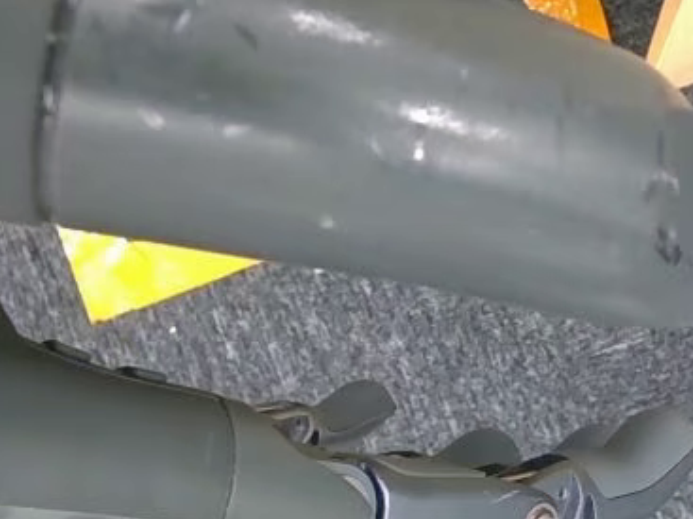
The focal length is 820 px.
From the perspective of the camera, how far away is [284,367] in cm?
74.8

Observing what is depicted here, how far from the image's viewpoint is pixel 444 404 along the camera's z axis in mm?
709

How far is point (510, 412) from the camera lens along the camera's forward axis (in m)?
0.69

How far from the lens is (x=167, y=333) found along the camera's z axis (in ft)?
2.54

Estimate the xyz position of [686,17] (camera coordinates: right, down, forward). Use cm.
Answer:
(17.9, -12.8, 40.2)

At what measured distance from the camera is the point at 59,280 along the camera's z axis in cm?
80.3

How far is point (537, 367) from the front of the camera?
68.5 centimetres

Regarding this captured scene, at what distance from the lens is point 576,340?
0.68 m

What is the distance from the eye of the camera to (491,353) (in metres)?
0.70

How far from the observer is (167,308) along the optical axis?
2.541 ft

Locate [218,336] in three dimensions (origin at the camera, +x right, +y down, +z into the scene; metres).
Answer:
(-0.111, 0.069, 0.763)

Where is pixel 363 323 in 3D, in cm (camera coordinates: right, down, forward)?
(1.8, 5.6, 72.6)
